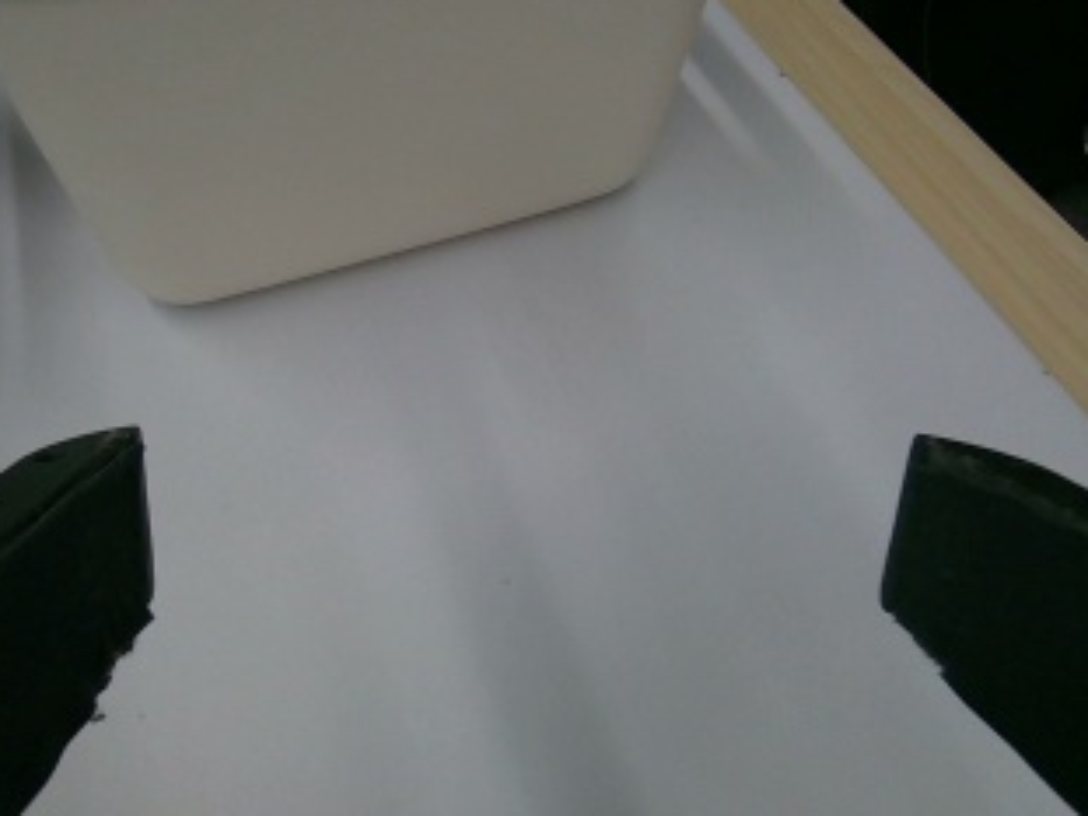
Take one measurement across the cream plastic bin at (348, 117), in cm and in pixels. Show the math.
Actual span ≈ 23.4 cm
Edges: (36, 140), (655, 140)
Span in the image = 655 - 36 = 619 px
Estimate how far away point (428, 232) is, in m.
0.32
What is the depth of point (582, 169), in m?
0.32
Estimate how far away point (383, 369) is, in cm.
30.8
